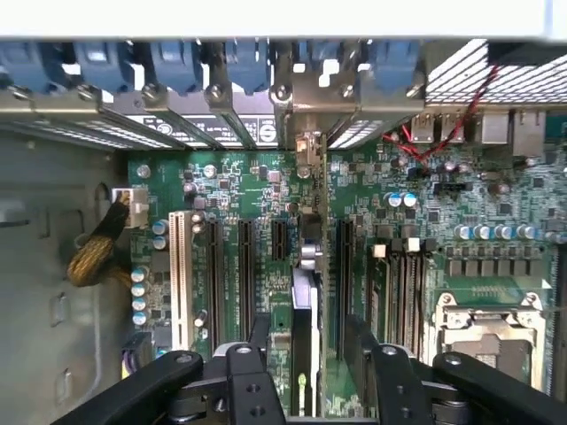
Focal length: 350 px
[INFO] farther from camera (the spot at <378, 289> vs the spot at <515, 61>): the spot at <378, 289>
[INFO] the spot at <229, 50> camera distance: 9.3 cm
[INFO] est. distance the spot at <378, 245> to the spot at <358, 297>: 4.2 cm
[INFO] the spot at <378, 245> vs the spot at <152, 59> farther: the spot at <378, 245>
[INFO] closer to viewer the spot at <358, 297> vs the spot at <436, 24>: the spot at <436, 24>
[INFO] direct distance the spot at <229, 50>–the spot at <515, 61>: 7.3 cm
